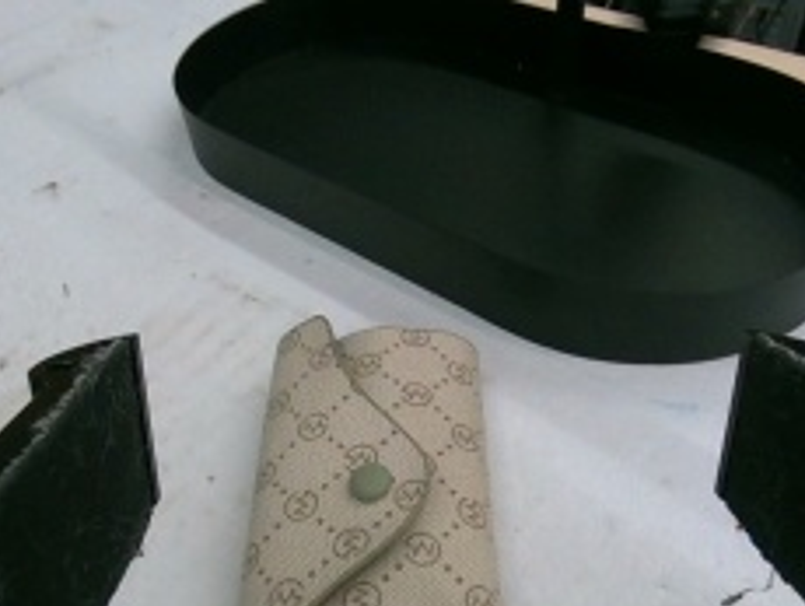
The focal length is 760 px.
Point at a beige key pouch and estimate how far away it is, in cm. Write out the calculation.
Pixel: (383, 516)
Endpoints: (255, 519), (494, 549)
Size in pixels = √((494 - 255)² + (549 - 519)²) = 241 px
Real size ≈ 5.8 cm
Distance = focal length × real size / size in pixels = 760 × 5.8 / 241 = 18.3 cm
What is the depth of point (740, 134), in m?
0.31
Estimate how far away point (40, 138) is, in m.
0.37
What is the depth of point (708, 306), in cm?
22.3
